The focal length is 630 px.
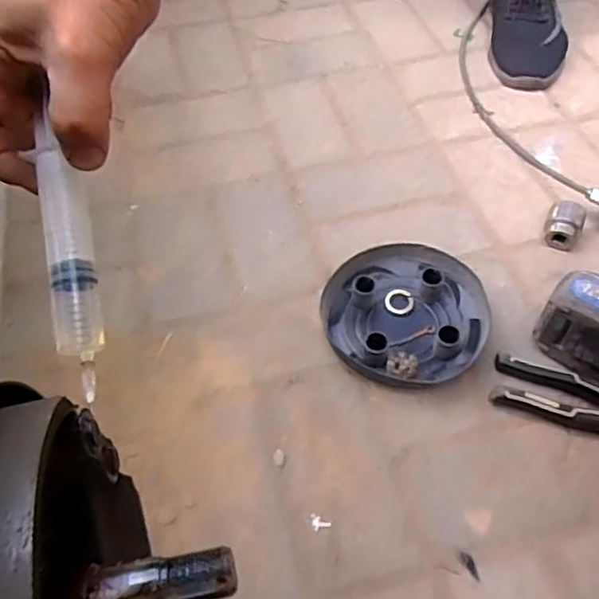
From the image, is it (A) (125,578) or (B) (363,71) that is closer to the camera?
(A) (125,578)

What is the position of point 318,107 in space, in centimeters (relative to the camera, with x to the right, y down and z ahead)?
(2.6, -27.2, 88.7)

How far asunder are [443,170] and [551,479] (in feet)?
1.335

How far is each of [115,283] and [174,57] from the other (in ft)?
1.406

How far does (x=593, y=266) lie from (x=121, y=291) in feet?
1.683

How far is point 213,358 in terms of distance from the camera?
0.634 metres

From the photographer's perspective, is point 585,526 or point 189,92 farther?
point 189,92

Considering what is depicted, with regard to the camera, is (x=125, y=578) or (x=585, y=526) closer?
(x=125, y=578)

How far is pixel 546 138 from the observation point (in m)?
0.829

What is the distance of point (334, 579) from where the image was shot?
0.500 metres

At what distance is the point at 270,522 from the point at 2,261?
11.61 inches

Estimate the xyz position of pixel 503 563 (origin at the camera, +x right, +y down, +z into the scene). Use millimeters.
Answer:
(164, 212, 505)

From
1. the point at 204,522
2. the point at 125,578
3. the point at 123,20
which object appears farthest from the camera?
the point at 204,522

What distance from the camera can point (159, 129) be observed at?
86.4cm

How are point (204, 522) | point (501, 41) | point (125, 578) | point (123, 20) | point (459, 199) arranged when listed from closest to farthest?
1. point (125, 578)
2. point (123, 20)
3. point (204, 522)
4. point (459, 199)
5. point (501, 41)

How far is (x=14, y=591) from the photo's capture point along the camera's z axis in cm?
17.2

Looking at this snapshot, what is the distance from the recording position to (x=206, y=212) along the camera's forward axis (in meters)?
0.769

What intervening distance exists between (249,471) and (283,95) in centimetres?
56.8

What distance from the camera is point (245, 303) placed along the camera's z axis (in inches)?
26.75

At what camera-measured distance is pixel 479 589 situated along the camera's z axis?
49.4 centimetres

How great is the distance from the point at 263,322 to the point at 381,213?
0.205 m

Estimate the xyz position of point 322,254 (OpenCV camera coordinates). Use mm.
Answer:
(27, -51, 717)

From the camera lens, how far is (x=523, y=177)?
2.572ft
